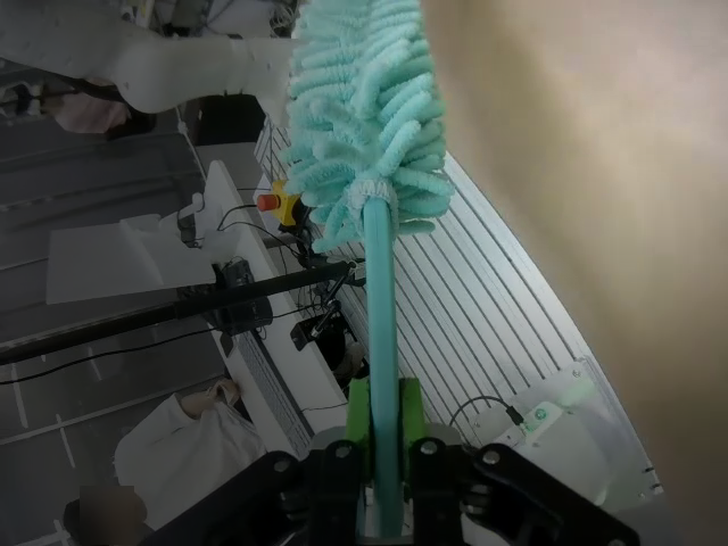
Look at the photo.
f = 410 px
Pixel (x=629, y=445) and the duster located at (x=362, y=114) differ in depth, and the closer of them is the duster located at (x=362, y=114).
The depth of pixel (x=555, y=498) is 8 centimeters.
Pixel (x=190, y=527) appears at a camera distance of 7 centimeters.
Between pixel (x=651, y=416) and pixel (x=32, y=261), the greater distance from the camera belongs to pixel (x=32, y=261).
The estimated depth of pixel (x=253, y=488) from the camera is 9 centimeters.
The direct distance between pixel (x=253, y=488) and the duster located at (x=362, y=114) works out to 14 centimeters.
